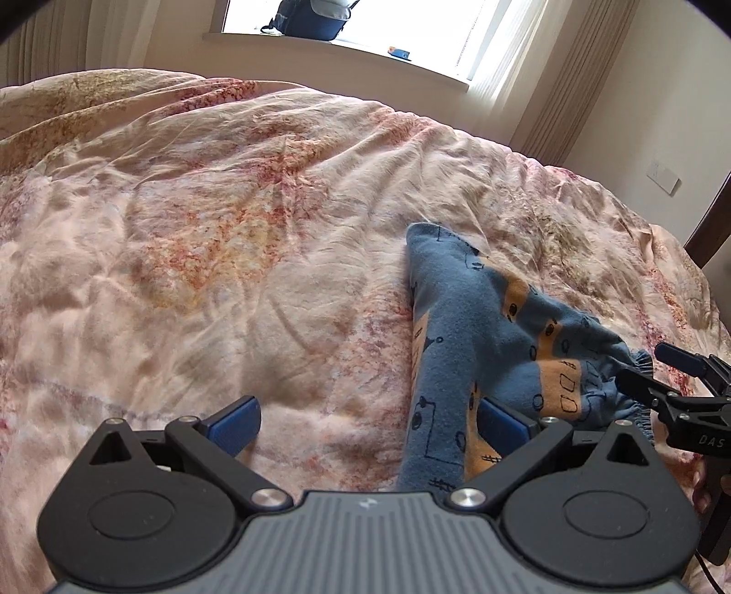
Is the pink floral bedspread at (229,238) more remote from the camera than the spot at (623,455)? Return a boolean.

true

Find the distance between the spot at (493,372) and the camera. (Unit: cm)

18 cm

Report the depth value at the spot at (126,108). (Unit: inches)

10 in

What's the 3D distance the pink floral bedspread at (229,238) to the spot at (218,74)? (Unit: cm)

156 cm

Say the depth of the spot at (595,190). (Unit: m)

0.52 m

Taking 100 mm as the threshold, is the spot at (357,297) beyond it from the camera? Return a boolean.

true

